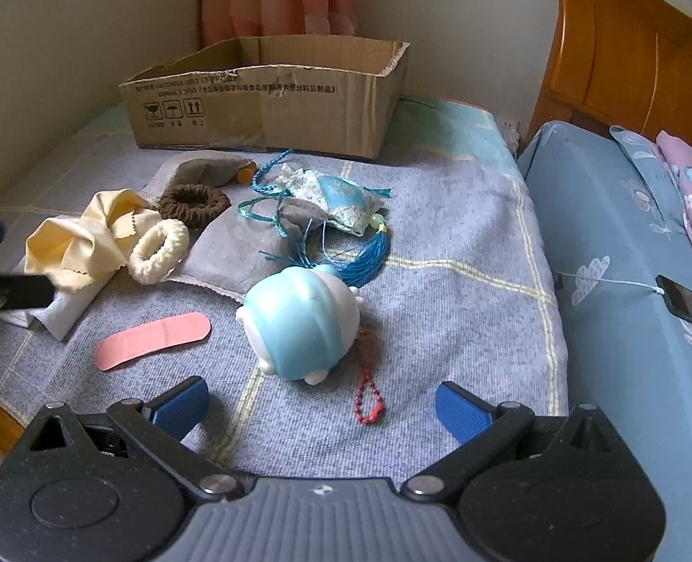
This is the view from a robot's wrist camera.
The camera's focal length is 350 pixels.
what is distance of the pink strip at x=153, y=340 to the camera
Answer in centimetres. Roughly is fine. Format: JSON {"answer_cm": 16}
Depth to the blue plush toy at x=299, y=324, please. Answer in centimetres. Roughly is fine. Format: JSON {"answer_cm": 13}
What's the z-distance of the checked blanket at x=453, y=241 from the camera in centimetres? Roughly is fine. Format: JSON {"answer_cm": 22}
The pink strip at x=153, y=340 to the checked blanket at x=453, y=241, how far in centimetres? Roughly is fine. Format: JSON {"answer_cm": 19}
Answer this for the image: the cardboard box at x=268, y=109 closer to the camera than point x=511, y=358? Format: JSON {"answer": false}
